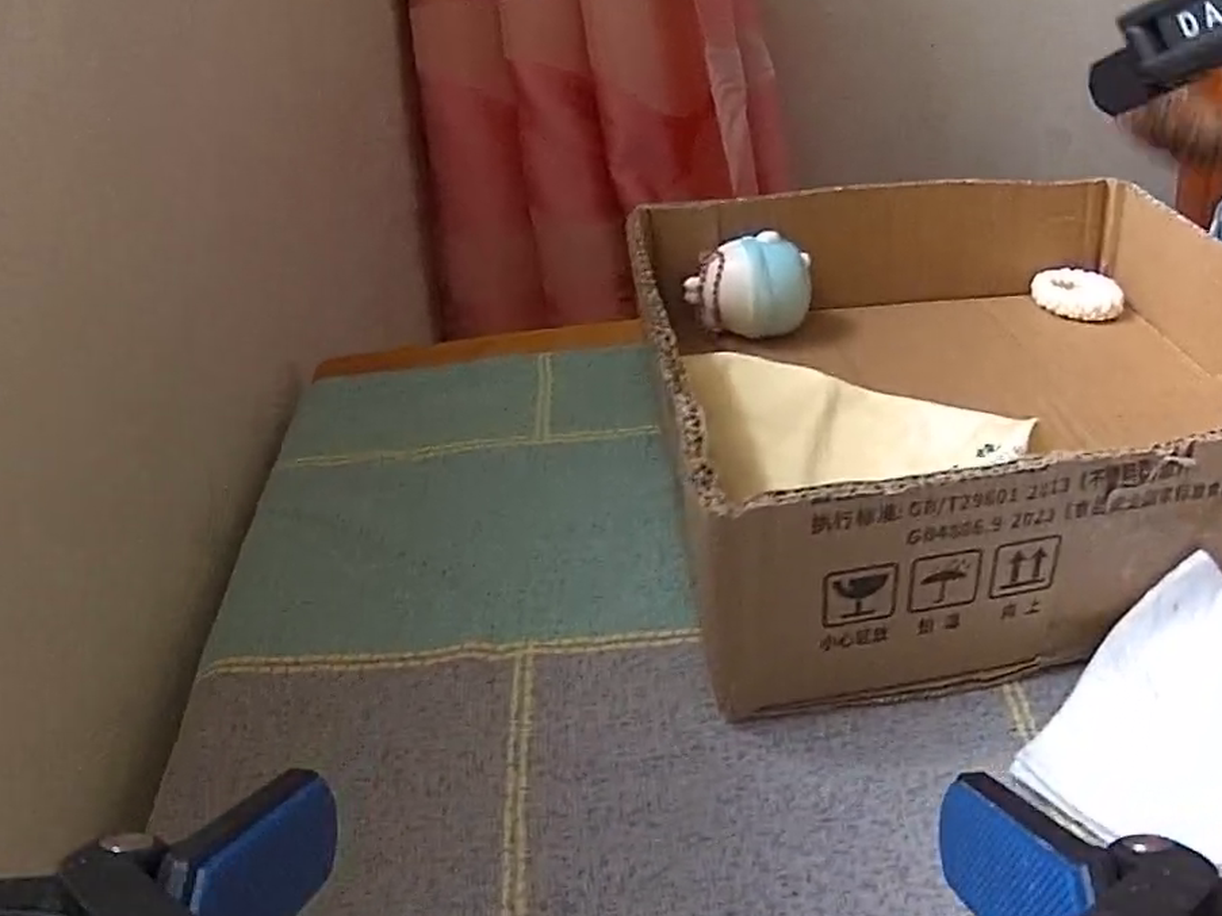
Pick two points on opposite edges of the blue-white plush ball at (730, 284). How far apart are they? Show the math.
Real span ≈ 5.5 cm
Edges: (685, 284), (811, 284)
Span in pixels = 811 − 685 = 126 px
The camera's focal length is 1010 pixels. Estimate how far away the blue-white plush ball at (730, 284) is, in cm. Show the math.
Distance = focal length × real span / span in pixels = 1010 × 5.5 / 126 = 44.1 cm
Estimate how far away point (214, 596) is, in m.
0.365
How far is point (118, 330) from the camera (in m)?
0.304
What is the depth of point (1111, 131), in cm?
118.9
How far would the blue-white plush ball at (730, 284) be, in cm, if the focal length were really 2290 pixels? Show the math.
Distance = focal length × real span / span in pixels = 2290 × 5.5 / 126 = 100.0 cm
